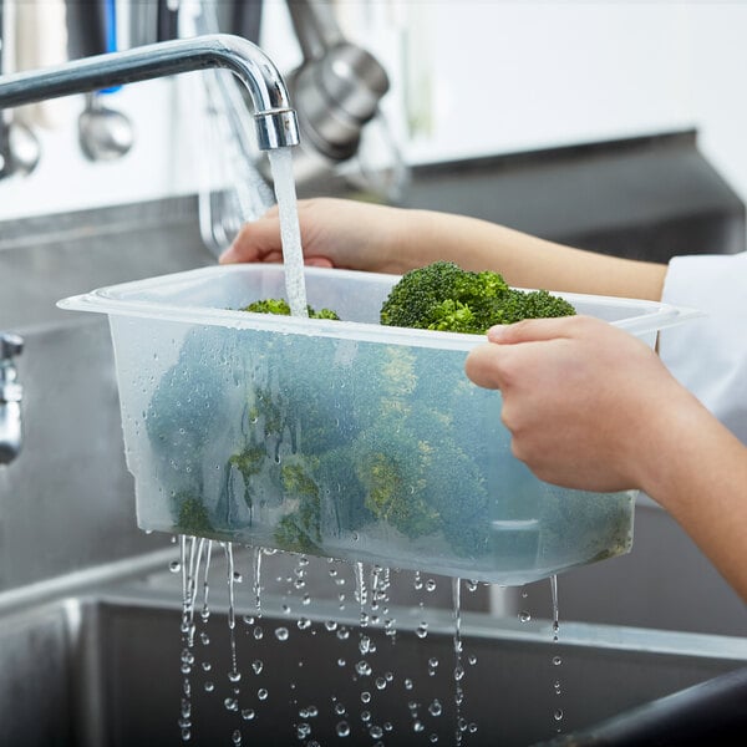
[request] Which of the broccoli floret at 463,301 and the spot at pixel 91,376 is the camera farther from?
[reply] The spot at pixel 91,376.
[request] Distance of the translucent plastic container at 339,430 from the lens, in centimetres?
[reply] 115.9 cm.
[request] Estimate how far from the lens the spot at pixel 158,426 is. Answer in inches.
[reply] 47.8 in.
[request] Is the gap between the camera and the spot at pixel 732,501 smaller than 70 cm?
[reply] Nope.
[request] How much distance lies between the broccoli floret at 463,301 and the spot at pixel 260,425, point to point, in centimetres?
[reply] 13.3 cm.
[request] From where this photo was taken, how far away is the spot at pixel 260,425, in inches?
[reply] 46.5 in.
